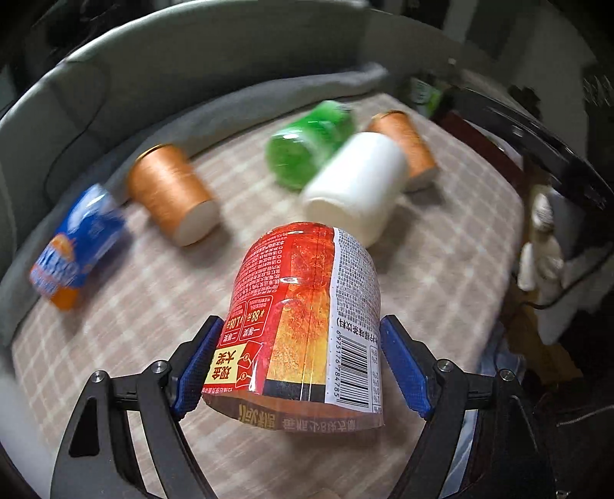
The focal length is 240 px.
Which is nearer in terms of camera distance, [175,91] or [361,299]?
[361,299]

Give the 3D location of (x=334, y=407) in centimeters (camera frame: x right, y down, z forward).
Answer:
(1.0, 4.7, 6.2)

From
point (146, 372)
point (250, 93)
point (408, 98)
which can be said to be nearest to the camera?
point (146, 372)

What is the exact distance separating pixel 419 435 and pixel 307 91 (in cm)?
43.3

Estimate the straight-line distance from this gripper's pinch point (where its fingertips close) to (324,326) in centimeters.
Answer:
5.2

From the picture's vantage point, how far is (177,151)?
7.31 inches

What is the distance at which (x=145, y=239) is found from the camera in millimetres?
203

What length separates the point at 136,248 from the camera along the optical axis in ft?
0.650

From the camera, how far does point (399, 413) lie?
14.9 cm

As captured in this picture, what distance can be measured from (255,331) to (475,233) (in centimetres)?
28.4

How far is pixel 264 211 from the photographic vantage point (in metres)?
0.227

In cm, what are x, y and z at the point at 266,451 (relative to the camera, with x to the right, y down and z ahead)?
(-2.7, 14.8, 13.1)

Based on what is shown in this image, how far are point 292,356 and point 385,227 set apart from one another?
7.46 inches

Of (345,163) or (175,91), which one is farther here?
(175,91)

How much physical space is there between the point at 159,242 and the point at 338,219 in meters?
0.171

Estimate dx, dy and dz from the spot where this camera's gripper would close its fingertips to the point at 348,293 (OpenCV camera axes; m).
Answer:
(0.019, -0.019, -0.036)

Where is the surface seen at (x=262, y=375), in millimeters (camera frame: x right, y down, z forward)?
(-12, 37, 66)

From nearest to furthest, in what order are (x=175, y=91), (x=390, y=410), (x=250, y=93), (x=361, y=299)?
1. (x=361, y=299)
2. (x=390, y=410)
3. (x=175, y=91)
4. (x=250, y=93)

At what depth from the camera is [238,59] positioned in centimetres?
22.6

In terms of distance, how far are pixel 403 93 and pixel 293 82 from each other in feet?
1.665

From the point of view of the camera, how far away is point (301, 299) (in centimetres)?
8.6

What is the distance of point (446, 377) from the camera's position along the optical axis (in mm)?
63

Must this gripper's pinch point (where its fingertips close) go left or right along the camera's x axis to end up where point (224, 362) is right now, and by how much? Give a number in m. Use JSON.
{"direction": "left", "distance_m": 0.028}

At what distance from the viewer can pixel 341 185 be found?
161 millimetres

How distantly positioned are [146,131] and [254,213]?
182mm

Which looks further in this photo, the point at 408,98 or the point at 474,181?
the point at 408,98

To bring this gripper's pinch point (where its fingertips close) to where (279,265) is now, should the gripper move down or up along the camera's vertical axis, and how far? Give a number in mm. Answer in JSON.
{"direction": "up", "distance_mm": 30}
